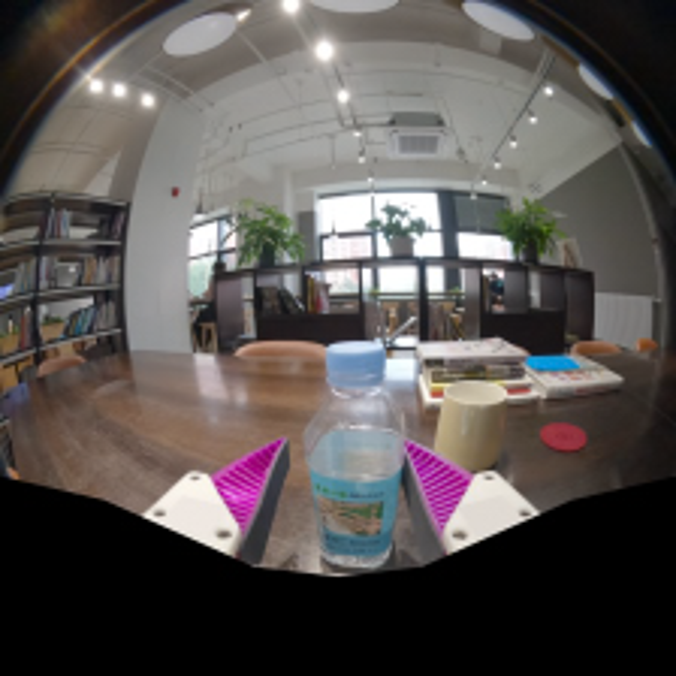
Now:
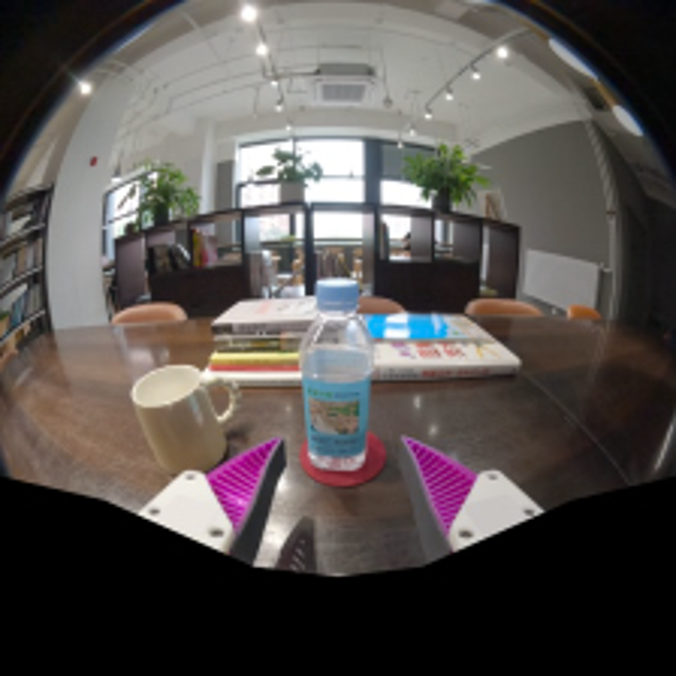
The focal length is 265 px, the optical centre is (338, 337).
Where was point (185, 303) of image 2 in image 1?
hidden
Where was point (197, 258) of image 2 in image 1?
[311, 303]
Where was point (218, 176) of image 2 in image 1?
[300, 226]
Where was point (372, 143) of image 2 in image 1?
[445, 194]
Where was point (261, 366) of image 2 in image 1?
hidden
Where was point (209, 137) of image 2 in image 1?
[288, 185]
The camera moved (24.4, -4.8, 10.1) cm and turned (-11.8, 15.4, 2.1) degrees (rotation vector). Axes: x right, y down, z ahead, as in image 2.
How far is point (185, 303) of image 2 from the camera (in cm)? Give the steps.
In image 1: hidden, so can't triangulate
Estimated depth ≈ 147.0 cm
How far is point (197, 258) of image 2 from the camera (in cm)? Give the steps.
In image 1: (311, 303)
Lens distortion: too large to triangulate
Estimated depth ≈ 141.7 cm
